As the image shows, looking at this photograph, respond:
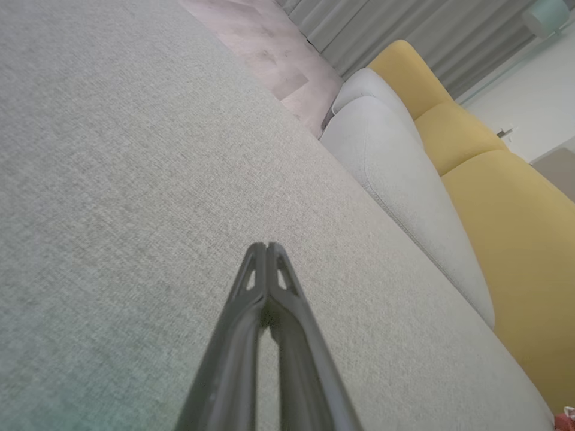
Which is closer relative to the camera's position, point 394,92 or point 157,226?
point 157,226

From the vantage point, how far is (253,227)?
0.193 meters

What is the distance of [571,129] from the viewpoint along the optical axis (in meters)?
1.605

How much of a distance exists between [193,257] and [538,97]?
2709 millimetres

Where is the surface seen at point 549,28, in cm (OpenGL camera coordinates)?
(209.1, 149.7, -242.1)

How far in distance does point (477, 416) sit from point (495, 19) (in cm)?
358.8

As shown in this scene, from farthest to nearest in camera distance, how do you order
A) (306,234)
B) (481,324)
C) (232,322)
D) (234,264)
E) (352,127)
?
(352,127), (481,324), (306,234), (234,264), (232,322)

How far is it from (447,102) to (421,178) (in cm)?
185.6

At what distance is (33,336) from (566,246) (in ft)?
3.791

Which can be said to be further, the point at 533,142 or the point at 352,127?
the point at 533,142

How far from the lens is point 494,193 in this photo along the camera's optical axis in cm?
122.8

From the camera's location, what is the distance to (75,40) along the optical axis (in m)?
0.180

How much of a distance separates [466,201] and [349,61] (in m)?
2.411

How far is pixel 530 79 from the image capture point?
2307 mm

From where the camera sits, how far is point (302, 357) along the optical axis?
0.062 meters

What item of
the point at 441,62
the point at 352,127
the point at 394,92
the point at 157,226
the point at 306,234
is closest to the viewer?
the point at 157,226

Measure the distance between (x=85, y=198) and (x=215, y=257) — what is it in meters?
0.069

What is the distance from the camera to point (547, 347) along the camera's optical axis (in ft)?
2.286

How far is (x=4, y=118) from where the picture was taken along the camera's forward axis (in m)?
0.121

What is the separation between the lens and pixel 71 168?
0.426ft

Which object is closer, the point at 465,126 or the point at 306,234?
the point at 306,234

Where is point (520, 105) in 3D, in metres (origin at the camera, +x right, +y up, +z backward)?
(1.625, 0.767, -2.141)

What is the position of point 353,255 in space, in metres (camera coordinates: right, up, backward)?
(0.058, -0.036, -0.263)
